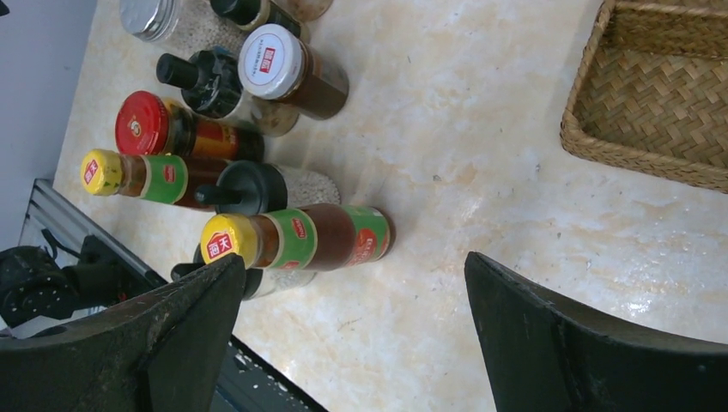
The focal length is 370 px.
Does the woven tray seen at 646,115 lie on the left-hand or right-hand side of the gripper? Right.
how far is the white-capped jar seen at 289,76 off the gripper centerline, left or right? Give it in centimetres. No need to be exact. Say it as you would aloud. Left by six centimetres.
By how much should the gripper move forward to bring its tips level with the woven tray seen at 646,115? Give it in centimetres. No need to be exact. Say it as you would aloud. Fourteen centimetres.
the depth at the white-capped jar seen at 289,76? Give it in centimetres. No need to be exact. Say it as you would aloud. Thirty-one centimetres.
